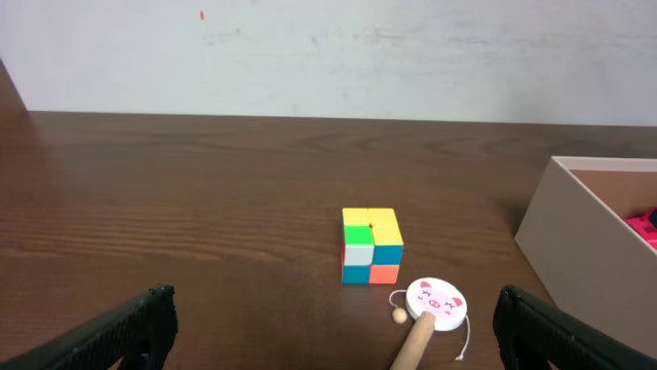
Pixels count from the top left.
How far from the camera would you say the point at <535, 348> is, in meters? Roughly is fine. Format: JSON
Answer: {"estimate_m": 0.08}
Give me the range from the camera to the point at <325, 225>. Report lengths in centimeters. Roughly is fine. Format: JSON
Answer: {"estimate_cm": 37}
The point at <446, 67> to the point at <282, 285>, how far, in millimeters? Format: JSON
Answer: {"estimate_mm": 460}
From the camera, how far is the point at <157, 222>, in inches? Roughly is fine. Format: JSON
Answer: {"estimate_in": 14}
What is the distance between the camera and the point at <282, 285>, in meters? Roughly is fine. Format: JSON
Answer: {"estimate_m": 0.30}
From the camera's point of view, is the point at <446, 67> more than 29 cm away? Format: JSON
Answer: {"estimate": true}
